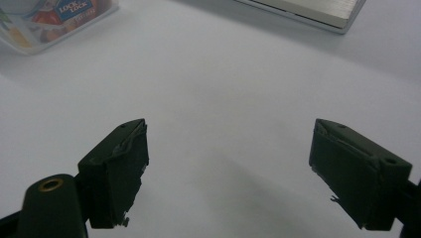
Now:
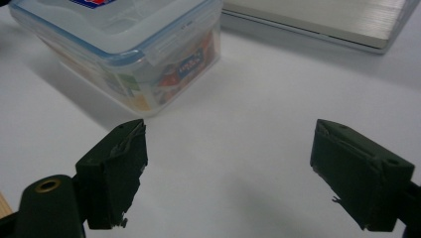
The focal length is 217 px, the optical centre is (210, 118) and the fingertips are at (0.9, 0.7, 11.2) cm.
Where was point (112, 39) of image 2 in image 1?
out of view
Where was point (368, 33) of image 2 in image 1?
[331, 12]
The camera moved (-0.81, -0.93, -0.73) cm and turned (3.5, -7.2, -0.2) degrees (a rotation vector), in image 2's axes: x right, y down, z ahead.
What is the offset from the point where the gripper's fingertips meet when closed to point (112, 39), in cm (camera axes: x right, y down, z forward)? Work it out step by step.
Same point in image 1: out of view, so can't triangulate
Depth by eye: about 14.8 cm
Right of the camera = (x - centre x) * depth / focal length = (112 - 210) * 14.8 / 217 = -6.7 cm
Down from the camera = (y - centre y) * depth / focal length = (39 - 118) * 14.8 / 217 = -5.4 cm
From the fingertips = (right, down, depth) - fingertips = (-6.7, -5.4, 14.8) - (0.9, 0.7, 11.2) = (-7.6, -6.1, 3.6) cm
Between the fingers? no
